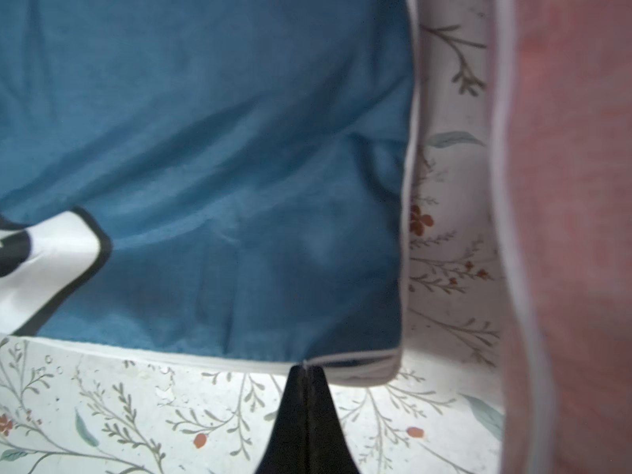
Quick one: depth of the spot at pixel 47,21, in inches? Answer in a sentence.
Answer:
It's 4.4 in away.
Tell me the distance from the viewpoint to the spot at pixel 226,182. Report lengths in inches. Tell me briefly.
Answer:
About 4.5 in.
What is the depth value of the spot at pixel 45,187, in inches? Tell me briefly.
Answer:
Roughly 5.1 in.
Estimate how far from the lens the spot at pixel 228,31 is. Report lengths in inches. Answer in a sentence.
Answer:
The spot at pixel 228,31 sits about 4.2 in away.
